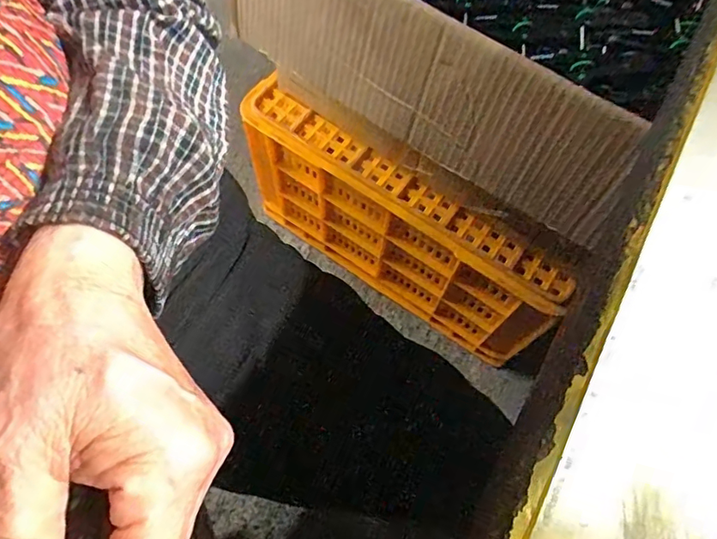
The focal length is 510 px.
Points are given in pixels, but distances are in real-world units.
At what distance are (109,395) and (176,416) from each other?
0.064ft

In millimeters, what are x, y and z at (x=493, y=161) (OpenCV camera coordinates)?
(117, -93, 441)

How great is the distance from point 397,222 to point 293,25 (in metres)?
0.269

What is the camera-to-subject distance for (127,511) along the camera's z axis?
5.52 inches

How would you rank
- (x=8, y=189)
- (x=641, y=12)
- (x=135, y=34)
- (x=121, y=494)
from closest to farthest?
(x=121, y=494) < (x=8, y=189) < (x=135, y=34) < (x=641, y=12)

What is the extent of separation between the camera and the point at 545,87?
1.204ft

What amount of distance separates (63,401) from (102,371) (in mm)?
13

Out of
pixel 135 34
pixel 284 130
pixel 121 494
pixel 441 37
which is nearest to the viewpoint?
pixel 121 494

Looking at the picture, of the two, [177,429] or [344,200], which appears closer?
[177,429]

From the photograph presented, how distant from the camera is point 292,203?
0.800m

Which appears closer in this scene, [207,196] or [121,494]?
[121,494]

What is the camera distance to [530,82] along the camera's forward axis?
370 millimetres

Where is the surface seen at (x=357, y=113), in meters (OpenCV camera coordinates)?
(-0.001, -0.156, 0.510)

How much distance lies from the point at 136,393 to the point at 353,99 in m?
0.405

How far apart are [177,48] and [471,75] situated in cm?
23.3

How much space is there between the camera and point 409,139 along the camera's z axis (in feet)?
1.562

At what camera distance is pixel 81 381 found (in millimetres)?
145

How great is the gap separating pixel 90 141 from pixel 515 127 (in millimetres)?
320

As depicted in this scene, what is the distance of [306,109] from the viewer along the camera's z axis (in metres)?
0.664

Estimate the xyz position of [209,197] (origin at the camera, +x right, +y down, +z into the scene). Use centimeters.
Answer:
(-6.5, -3.1, 22.2)

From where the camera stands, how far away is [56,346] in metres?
0.148

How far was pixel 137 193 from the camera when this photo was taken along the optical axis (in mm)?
194

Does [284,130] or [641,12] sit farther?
[284,130]
